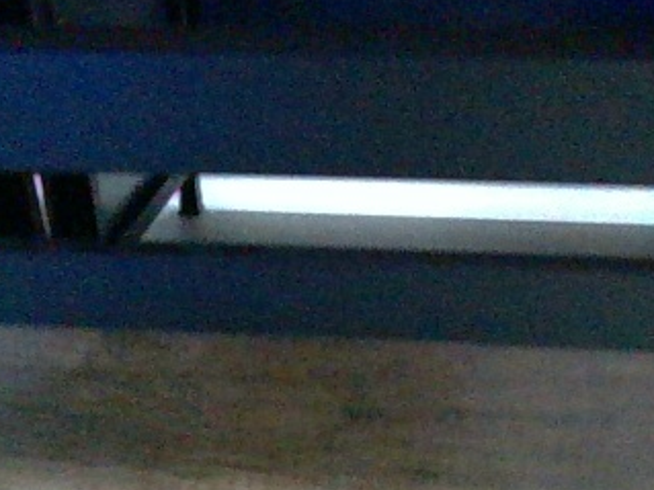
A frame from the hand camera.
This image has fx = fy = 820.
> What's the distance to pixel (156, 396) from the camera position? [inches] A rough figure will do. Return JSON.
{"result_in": 11}
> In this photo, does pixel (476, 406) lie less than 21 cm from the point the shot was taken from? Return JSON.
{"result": false}
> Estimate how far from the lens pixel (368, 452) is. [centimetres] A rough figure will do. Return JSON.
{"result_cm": 29}
